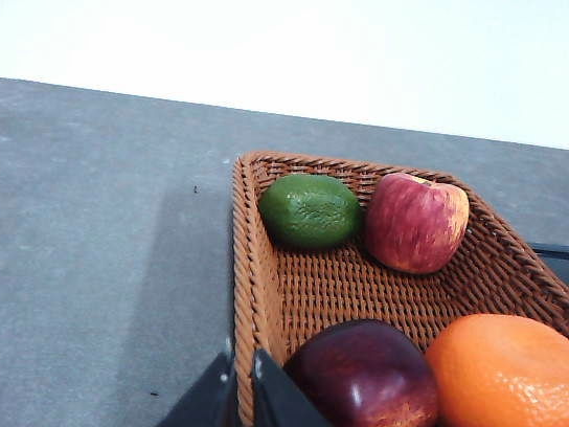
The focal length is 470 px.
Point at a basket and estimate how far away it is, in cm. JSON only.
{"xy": [291, 293], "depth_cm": 33.0}
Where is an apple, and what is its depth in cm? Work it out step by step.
Pixel: (416, 217)
Edge pixels: (366, 213), (462, 236)
Size in the image = √((462 - 366)² + (236 - 213)²) = 99 px
Physical size ≈ 6.8 cm
Depth = focal length × physical size / size in the image = 470 × 6.8 / 99 = 32.3 cm
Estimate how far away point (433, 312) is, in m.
0.335
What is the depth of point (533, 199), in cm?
57.1
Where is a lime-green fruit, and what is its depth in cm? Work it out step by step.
Pixel: (310, 211)
Edge pixels: (310, 175), (310, 249)
Size in the image = 249 - 175 = 74 px
Physical size ≈ 5.6 cm
Depth = focal length × physical size / size in the image = 470 × 5.6 / 74 = 35.6 cm
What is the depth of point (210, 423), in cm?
8.9
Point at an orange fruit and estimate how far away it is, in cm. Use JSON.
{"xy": [500, 366], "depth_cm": 21.0}
